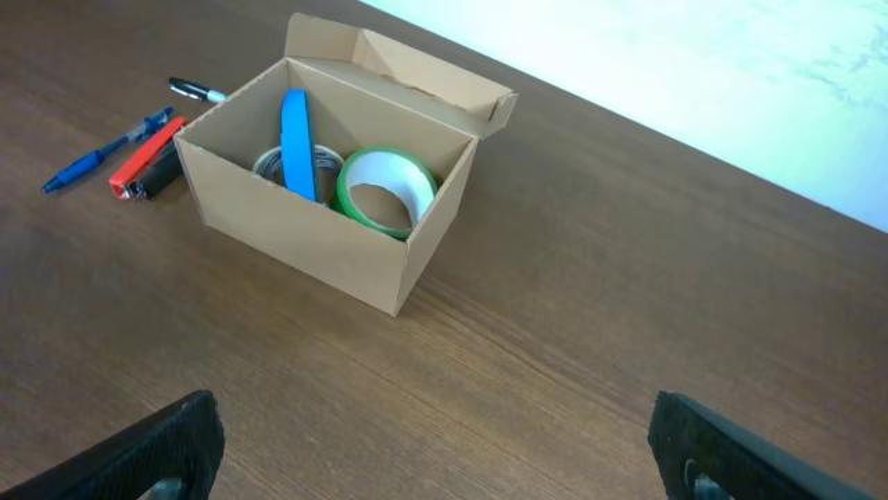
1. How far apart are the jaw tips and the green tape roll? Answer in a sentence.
The green tape roll lies roughly 34.0 cm from the fingertips.
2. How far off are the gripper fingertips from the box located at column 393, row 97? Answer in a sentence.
Right now, the box is 35.9 cm from the gripper tips.
